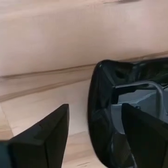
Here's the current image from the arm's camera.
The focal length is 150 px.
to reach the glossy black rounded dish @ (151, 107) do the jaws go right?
Yep
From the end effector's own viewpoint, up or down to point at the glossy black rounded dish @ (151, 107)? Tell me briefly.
Go up to aim at the glossy black rounded dish @ (151, 107).
